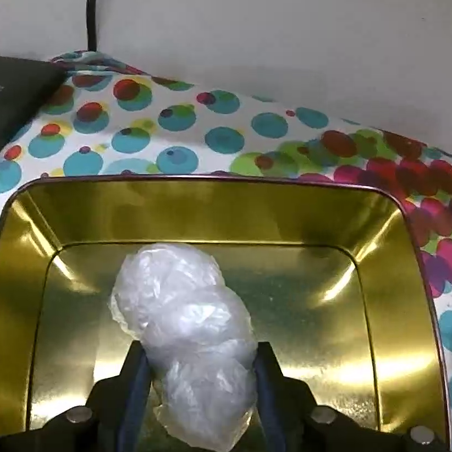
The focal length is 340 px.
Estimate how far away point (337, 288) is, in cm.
14.9
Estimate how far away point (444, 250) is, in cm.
17.0
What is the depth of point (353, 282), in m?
0.15
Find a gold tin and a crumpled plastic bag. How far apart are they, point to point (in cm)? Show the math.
Gold tin: at (12, 265), depth ≈ 11.4 cm
Crumpled plastic bag: at (185, 320), depth ≈ 10.8 cm
Gap in the image plane ≈ 6.8 cm
Depth gap = 11.4 - 10.8 = 0.6 cm
Straight-line distance = √(gap in the image plane² + depth gap²) = √(6.8² + 0.6²) = 6.8 cm
